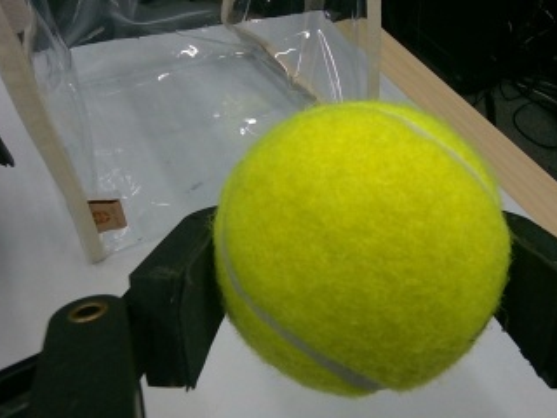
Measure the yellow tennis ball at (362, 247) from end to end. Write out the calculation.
Real size ≈ 5.7 cm
Edge pixels: (216, 261), (507, 235)
Size in pixels = √((507 - 216)² + (261 - 235)²) = 292 px
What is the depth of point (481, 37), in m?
1.430
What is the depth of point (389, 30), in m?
1.493
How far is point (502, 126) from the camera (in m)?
1.504
